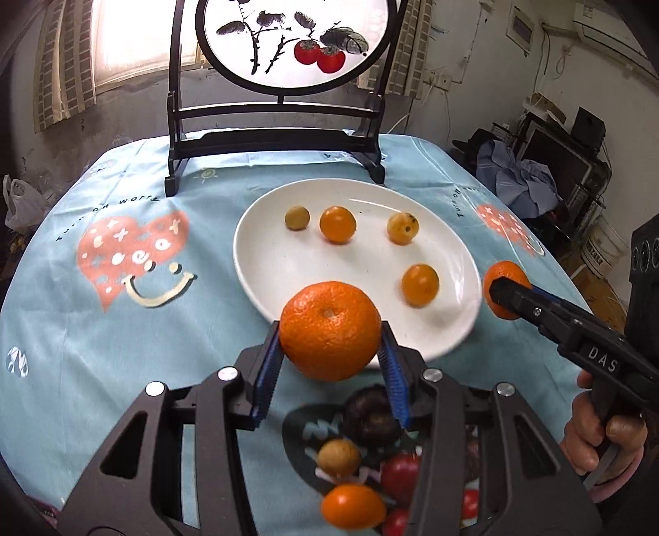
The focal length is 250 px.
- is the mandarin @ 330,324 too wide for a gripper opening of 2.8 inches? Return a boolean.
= False
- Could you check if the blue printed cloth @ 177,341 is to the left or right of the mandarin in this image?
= left
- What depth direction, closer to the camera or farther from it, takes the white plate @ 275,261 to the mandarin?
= closer
